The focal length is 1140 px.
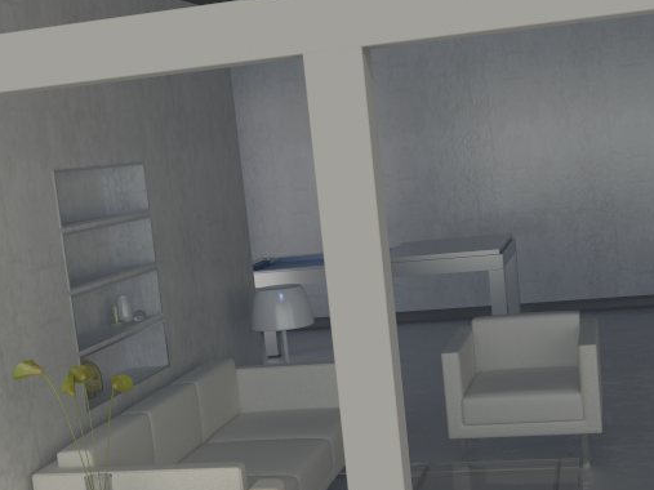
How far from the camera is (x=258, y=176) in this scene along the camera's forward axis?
10635 mm

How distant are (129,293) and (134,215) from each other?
1.46 ft

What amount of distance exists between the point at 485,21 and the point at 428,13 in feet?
0.15

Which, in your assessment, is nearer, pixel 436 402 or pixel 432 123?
pixel 436 402

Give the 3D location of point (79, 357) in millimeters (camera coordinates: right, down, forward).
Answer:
(-1004, 458, 4620)

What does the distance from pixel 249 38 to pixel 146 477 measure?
3.25m

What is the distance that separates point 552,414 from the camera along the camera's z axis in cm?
550

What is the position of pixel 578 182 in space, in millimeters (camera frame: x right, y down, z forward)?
(2180, -538, 9969)

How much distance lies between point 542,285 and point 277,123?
281cm

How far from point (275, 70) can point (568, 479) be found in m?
6.50

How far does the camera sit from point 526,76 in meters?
9.98

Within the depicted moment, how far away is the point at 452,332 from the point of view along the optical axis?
9.75 metres

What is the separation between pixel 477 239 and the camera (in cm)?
872

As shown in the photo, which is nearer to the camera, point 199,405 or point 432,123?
point 199,405

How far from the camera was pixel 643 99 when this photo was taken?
32.1 ft

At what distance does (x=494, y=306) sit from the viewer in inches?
309

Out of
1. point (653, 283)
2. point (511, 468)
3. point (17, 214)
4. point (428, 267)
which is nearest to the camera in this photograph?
point (17, 214)

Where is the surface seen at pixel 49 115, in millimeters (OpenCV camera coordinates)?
(-1099, -511, 4580)

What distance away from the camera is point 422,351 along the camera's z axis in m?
8.98

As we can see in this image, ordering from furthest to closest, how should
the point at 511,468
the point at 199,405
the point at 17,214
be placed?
the point at 199,405 > the point at 511,468 > the point at 17,214

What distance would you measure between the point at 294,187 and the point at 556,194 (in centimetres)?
236

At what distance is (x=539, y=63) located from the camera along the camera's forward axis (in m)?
9.95

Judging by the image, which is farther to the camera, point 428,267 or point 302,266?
point 302,266
